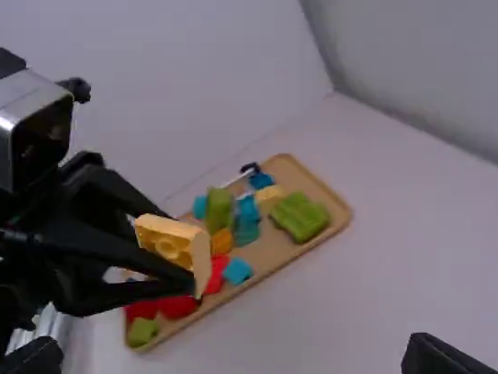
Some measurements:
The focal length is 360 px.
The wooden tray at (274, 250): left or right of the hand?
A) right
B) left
A)
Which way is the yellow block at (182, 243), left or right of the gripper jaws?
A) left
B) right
A)
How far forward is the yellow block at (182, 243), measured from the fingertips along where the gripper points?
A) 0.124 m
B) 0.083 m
B)
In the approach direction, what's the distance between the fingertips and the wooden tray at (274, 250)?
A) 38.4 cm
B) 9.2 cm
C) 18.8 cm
A)
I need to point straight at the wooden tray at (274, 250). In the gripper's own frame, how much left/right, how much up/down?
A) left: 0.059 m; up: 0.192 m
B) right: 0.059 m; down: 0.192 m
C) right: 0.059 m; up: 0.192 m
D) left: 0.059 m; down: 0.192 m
B)
